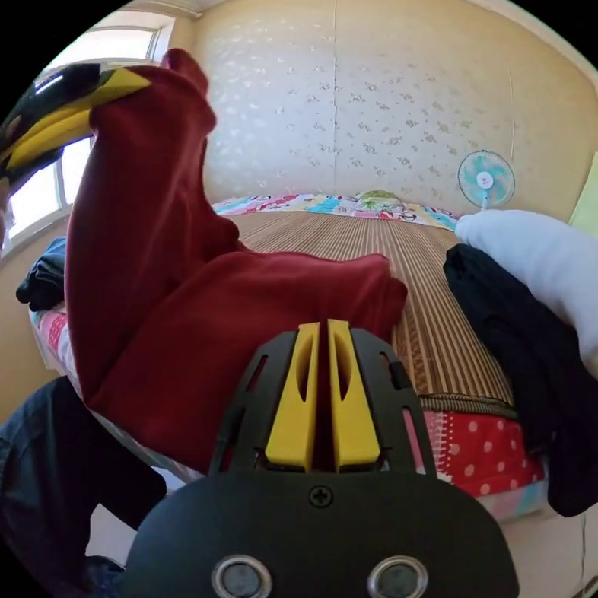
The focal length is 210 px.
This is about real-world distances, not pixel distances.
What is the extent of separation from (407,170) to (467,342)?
1710 millimetres

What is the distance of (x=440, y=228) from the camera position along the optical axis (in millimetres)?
815

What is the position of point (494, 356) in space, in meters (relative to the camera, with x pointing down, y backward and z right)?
(0.057, -0.172, 0.224)

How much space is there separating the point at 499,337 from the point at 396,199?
1364mm

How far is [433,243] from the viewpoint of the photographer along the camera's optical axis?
1.871 ft

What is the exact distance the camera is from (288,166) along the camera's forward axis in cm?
166.1

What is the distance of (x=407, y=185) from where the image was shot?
1.437 metres

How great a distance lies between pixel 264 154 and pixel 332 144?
0.589 metres

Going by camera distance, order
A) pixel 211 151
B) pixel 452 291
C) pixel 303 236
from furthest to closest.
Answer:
pixel 211 151, pixel 303 236, pixel 452 291

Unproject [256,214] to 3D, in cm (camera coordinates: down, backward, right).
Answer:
(-40.7, -99.6, -20.6)

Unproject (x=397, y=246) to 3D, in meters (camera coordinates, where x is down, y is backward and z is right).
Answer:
(-0.143, -0.519, 0.255)

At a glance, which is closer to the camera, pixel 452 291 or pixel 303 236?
pixel 452 291

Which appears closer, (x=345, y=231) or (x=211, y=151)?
(x=345, y=231)

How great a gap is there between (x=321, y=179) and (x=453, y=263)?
5.275 ft

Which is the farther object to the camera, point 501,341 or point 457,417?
point 501,341

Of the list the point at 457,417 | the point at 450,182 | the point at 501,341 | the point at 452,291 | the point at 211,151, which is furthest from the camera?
the point at 211,151

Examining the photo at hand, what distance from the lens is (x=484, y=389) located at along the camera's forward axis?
5.45 inches

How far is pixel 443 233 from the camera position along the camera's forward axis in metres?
0.723

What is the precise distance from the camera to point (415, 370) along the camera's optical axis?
170mm

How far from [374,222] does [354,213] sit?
346mm

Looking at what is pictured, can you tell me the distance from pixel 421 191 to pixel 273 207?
1161 mm

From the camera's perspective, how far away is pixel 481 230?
0.230 m

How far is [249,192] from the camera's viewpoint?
73.35 inches
